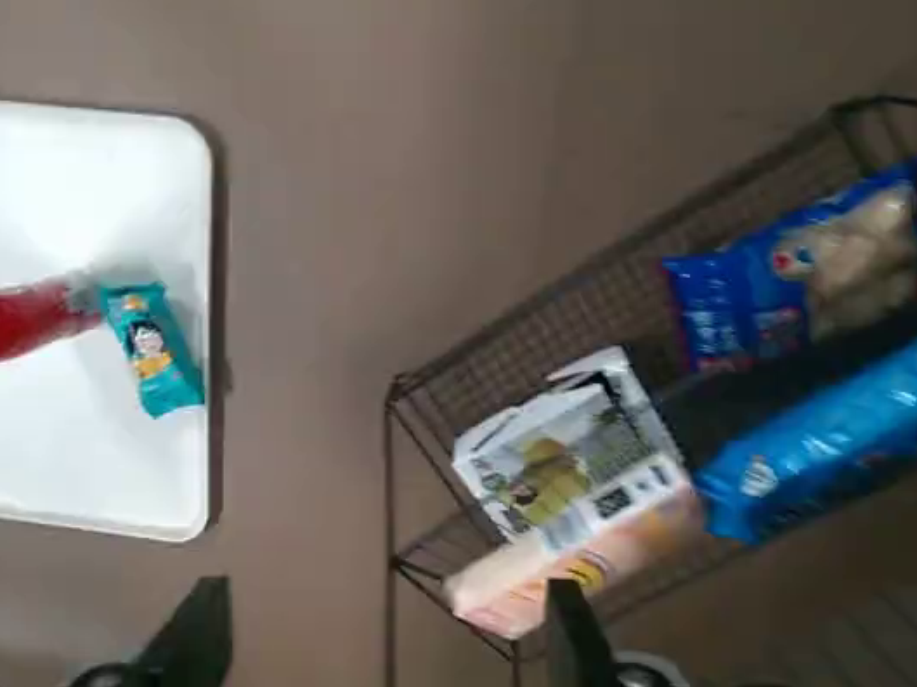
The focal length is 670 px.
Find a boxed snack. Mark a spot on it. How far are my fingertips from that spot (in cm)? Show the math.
Where the fingertips would meet: pixel (391, 595), depth ≈ 15.6 cm
Boxed snack: pixel (539, 460), depth ≈ 51.9 cm
Ahead = object depth − fingertip depth = 51.9 − 15.6 = 36.3 cm
Right of the fingertips ≈ 9.4 cm
Down from the fingertips ≈ 2.3 cm
Distance = √(ahead² + right² + down²) = √(36.3² + 9.4² + 2.3²) = 37.6 cm
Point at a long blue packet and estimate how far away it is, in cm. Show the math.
Position in the image: (139, 314)
Opposite edges: (128, 285), (178, 406)
Apparent size = √((178 − 128)² + (406 − 285)²) = 131 px
Physical size ≈ 11.1 cm
Depth = focal length × physical size / apparent size = 670 × 11.1 / 131 = 56.8 cm
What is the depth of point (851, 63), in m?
0.482
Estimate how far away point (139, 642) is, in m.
0.673
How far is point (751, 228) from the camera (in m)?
0.517
